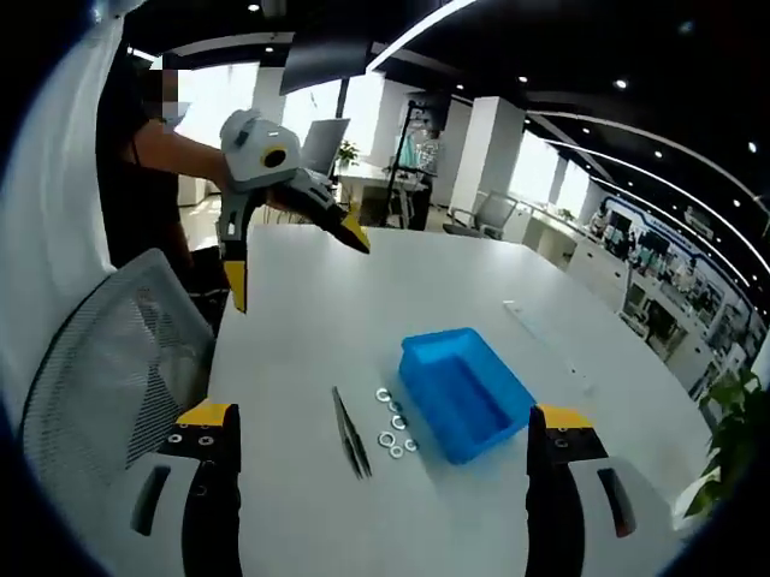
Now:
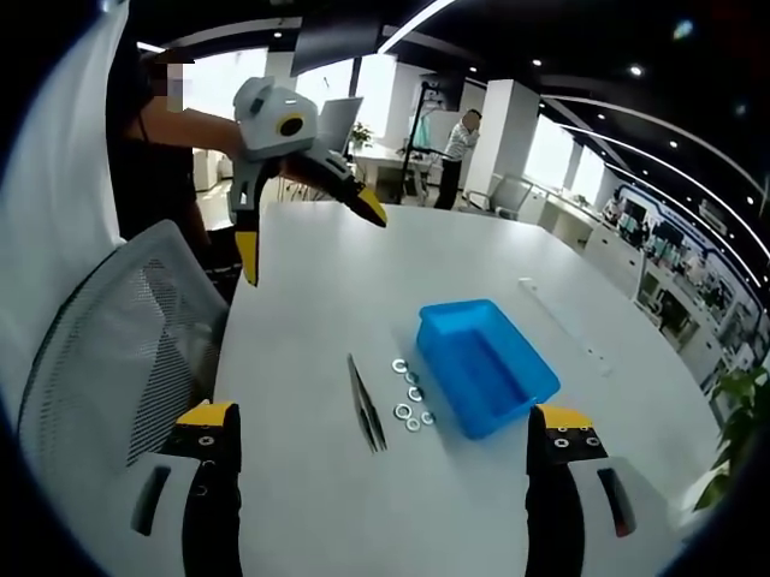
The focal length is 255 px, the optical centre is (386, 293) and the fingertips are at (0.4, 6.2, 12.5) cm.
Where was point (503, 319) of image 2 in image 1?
[484, 346]
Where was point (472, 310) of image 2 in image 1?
[454, 339]
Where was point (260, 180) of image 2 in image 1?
[247, 211]
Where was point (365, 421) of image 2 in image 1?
[350, 449]
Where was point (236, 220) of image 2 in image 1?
[224, 250]
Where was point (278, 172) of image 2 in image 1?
[264, 201]
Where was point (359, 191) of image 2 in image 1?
[342, 219]
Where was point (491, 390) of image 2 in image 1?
[473, 416]
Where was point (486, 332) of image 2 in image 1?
[468, 359]
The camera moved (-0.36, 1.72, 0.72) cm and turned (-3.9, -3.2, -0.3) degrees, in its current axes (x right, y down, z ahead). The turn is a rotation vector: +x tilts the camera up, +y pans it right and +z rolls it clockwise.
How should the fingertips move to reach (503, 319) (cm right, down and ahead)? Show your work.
Same point in image 1: (484, 346)
Lens distortion: too large to triangulate
Depth by eye ≈ 32.1 cm
Right of the camera ≈ 16.0 cm
Down from the camera ≈ 3.5 cm
From the fingertips = (right, down, depth) − fingertips = (16.0, 3.5, 32.1) − (0.4, 6.2, 12.5) = (15.6, -2.7, 19.6) cm
Would closing now pinch that exact spot? no
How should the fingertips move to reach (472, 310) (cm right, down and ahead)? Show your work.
Same point in image 1: (454, 339)
Lens distortion: too large to triangulate
Depth by eye ≈ 34.1 cm
Right of the camera ≈ 12.0 cm
Down from the camera ≈ 2.4 cm
From the fingertips = (right, down, depth) − fingertips = (12.0, 2.4, 34.1) − (0.4, 6.2, 12.5) = (11.6, -3.8, 21.6) cm
Would closing now pinch that exact spot? no
